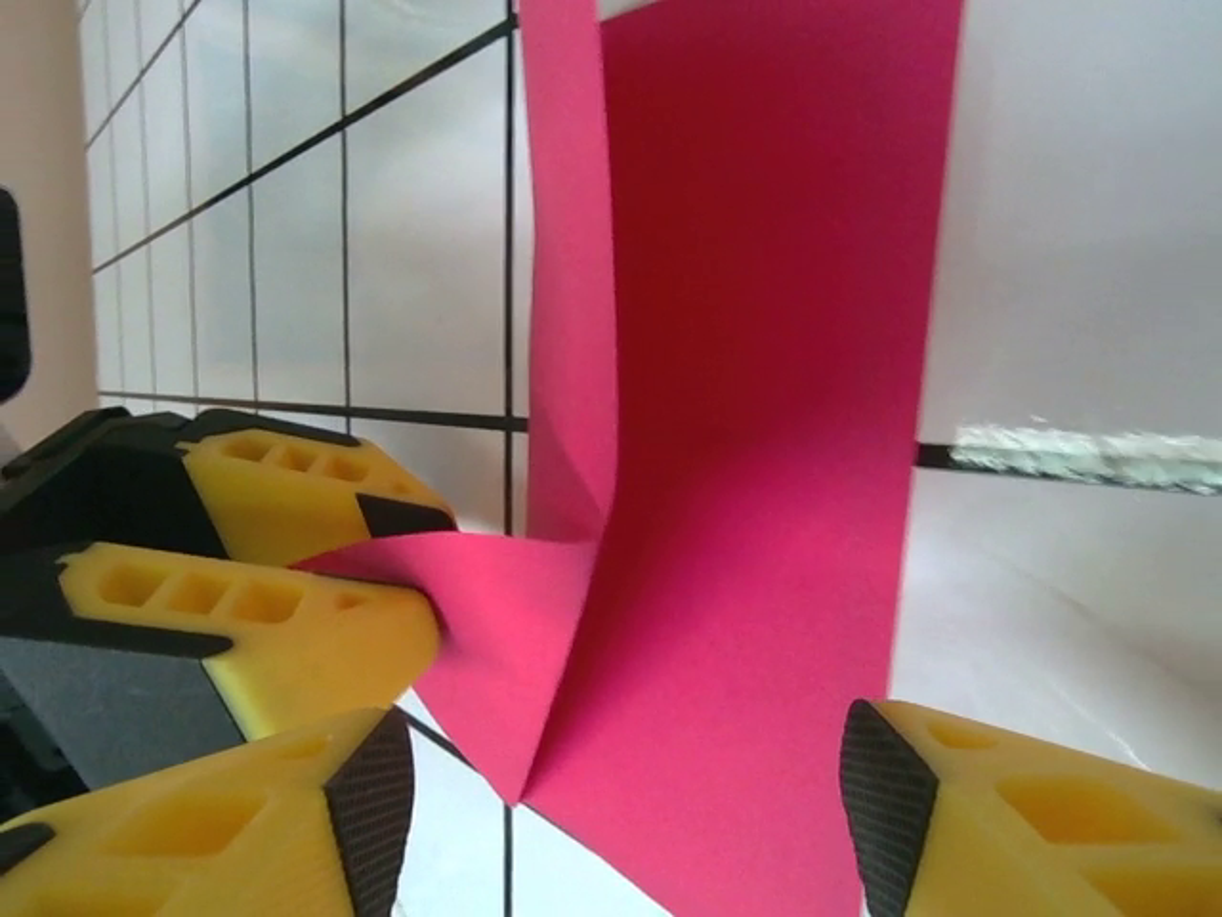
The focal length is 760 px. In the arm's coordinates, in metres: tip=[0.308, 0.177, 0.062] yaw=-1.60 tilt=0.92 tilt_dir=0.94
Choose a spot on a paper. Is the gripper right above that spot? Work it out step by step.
Paper: at (711, 562)
Going straight down, the gripper lands at: (851, 664)
Offset right in the picture ≈ -0.030 m
Offset up in the picture ≈ 0.015 m
Picture right, in the arm's axes = (cos(yaw), sin(yaw)) = (cos(-1.60), sin(-1.60)) = (-0.029, -1.000)
Picture up, in the arm's axes = (-sin(yaw), cos(yaw)) = (1.000, -0.029)
Move = offset right × picture right + offset up × picture up = -0.030 × (-0.029, -1.000) + 0.015 × (1.000, -0.029) = (0.016, 0.030) m
New position = tip + move = (0.308, 0.177) + (0.016, 0.030) = (0.324, 0.207) m
Distance to move = √(0.016² + 0.030²) = 0.034 m
Lined up (within 0.02 m)? 0.034 ≥ 0.02, so no
